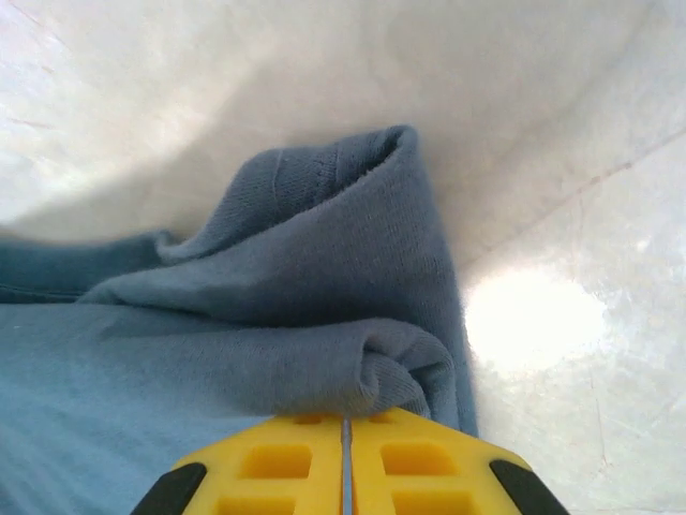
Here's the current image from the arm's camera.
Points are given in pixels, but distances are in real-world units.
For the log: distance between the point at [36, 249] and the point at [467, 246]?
13.0 centimetres
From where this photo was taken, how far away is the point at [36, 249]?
13.2 centimetres
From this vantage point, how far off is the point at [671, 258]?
8.6 centimetres
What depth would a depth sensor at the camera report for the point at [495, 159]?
8.6 centimetres
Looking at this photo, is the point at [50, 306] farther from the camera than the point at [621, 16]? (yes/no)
yes
